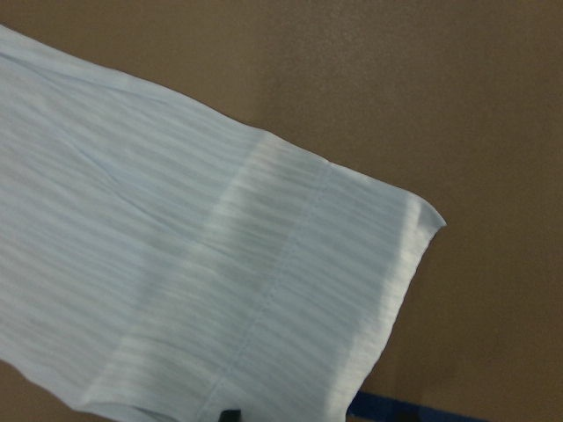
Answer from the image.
The z-distance from the camera to pixel (537, 142) is 154 millimeters.
The camera is separated from pixel (442, 135) by 155 millimeters.
From where the picture was taken, pixel (522, 317) is about 153 millimeters away.
Going straight from pixel (109, 85) to pixel (442, 135) covers 130 millimeters.
The distance of pixel (522, 317) from pixel (211, 396) is about 121 millimeters.
Measured in 3D, the distance from pixel (316, 156) to pixel (537, 142) is 84 millimeters.
Pixel (482, 315) is at a depth of 154 millimeters.
Measured from the camera, pixel (316, 156) is 156 millimeters away.
